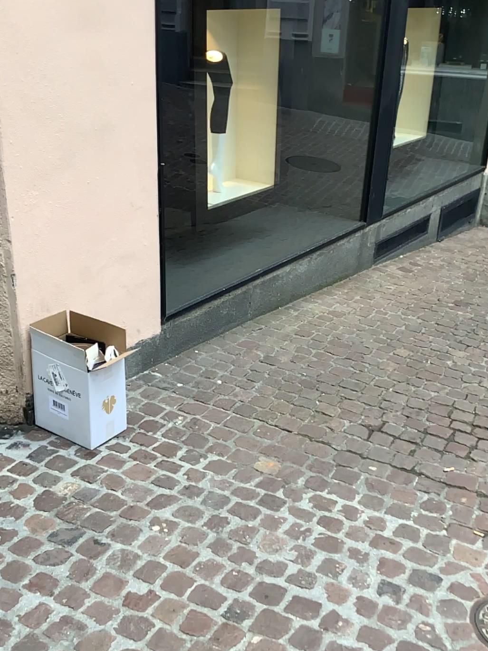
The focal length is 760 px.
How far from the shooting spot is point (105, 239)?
122 inches

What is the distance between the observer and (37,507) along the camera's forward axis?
2545 mm

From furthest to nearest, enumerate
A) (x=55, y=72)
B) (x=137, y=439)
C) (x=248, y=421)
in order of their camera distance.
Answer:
(x=248, y=421)
(x=137, y=439)
(x=55, y=72)

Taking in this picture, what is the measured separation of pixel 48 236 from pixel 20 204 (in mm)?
186

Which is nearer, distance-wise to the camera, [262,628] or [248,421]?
[262,628]

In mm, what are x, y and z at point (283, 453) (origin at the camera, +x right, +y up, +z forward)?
(157, -507, 2977)

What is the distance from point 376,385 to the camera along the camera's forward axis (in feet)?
11.9

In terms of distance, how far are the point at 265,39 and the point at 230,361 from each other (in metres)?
1.88

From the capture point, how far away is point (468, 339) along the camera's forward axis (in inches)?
170

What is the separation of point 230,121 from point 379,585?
2.82 meters

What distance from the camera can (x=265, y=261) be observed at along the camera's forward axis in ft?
14.6

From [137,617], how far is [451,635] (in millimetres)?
889

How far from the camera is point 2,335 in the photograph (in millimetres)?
2883

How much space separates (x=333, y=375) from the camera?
12.1 ft

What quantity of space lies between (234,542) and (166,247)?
8.21ft

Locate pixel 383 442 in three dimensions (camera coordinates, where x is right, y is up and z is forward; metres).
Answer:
(0.58, -0.49, 3.12)

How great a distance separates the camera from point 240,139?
172 inches

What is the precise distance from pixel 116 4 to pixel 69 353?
1275 mm

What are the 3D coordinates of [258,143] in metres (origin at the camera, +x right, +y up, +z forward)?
(0.09, 1.06, 4.46)

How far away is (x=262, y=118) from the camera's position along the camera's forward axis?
4440 millimetres

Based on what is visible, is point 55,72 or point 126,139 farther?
point 126,139

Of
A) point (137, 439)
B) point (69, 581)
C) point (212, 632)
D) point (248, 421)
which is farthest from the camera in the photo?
point (248, 421)
